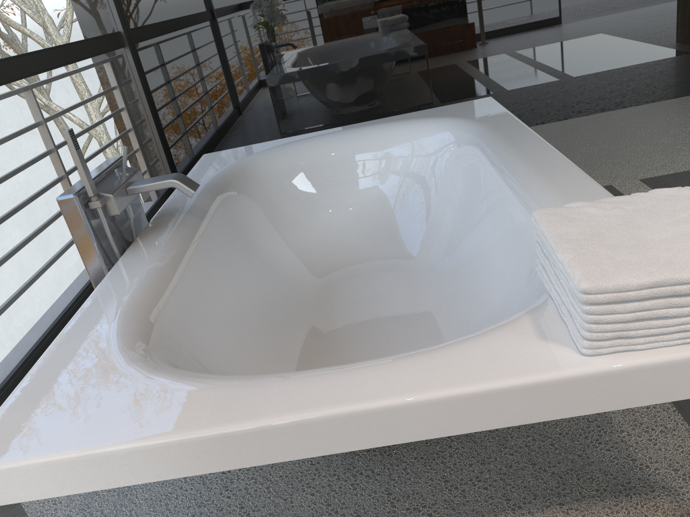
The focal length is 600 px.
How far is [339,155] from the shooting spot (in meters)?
2.56

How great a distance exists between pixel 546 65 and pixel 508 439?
2.89 m

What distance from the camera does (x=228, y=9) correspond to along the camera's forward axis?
3.58m

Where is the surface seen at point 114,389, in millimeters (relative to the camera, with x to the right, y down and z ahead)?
(-426, 253, 1102)

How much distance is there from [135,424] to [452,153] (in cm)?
169

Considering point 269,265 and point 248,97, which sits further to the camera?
point 248,97

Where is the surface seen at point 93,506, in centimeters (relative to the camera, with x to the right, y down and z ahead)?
(-65, 66, 155)

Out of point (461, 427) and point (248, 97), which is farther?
point (248, 97)

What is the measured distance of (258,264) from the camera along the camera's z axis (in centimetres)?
220

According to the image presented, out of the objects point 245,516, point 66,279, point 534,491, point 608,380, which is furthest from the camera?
point 66,279

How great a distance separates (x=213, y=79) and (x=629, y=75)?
2.60 meters

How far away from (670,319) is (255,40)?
3265 mm

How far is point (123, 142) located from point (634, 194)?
6148 mm

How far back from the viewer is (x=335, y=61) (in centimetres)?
370

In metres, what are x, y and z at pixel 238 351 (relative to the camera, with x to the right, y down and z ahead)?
(-0.30, 0.28, 1.72)

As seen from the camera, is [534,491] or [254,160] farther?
[254,160]

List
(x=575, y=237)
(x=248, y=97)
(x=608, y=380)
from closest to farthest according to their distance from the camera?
(x=608, y=380) → (x=575, y=237) → (x=248, y=97)

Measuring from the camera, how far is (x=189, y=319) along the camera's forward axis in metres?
1.59

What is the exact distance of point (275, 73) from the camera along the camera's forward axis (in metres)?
3.73

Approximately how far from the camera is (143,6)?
3.57 m

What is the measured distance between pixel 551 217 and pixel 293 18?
2935 mm

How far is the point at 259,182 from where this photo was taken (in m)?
2.47

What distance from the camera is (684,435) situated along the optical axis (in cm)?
138
